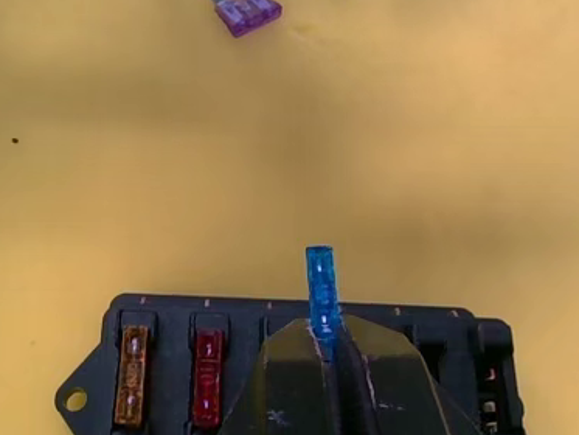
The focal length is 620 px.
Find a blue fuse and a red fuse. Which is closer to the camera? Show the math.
Blue fuse: pixel (325, 309), depth ≈ 9.6 cm
Red fuse: pixel (207, 341), depth ≈ 12.7 cm
Compare the depths: 9.6 < 12.7
Closer: blue fuse
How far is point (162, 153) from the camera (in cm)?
17.6
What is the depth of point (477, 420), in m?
0.130
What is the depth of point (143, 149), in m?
0.175
